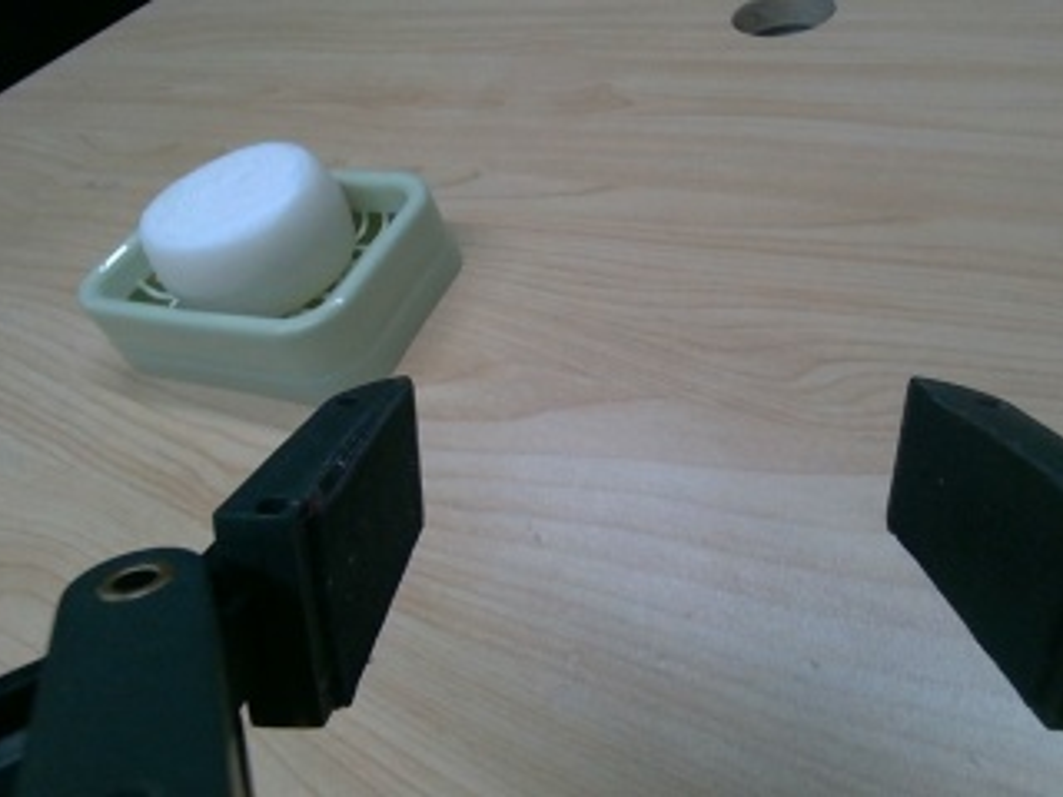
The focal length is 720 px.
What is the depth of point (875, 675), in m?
0.154
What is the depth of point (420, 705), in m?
0.169
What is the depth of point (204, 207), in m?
0.235
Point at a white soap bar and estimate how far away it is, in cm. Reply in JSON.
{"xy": [247, 224], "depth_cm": 22.6}
